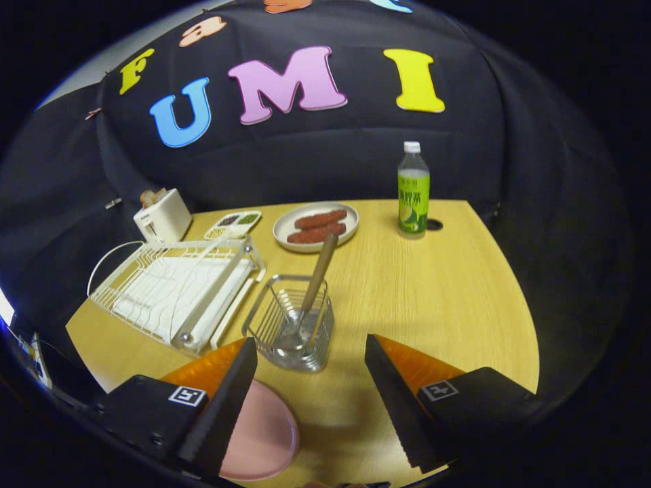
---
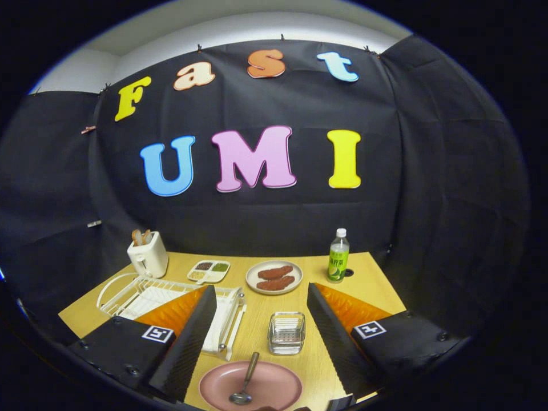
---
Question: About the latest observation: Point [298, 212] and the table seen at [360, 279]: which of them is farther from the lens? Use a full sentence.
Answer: Of point [298, 212] and the table seen at [360, 279], the one sitting further away is point [298, 212].

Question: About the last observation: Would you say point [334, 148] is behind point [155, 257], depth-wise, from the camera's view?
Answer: Yes

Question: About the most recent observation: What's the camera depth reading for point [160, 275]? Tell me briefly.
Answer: Point [160, 275] appears at a camera distance of 58.4 cm.

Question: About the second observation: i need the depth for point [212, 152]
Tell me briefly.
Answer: Looking through the camera, point [212, 152] is about 74.5 cm away.

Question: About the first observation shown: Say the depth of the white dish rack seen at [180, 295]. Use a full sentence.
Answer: The distance between the lens and the white dish rack seen at [180, 295] is 39.0 cm.

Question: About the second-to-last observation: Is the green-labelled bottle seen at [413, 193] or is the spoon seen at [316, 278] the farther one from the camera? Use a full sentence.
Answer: Of the green-labelled bottle seen at [413, 193] and the spoon seen at [316, 278], the more distant from the viewpoint is the green-labelled bottle.

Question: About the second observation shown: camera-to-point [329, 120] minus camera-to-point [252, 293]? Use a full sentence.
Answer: Along the optical axis, point [329, 120] is offset behind point [252, 293] by 18.6 cm.

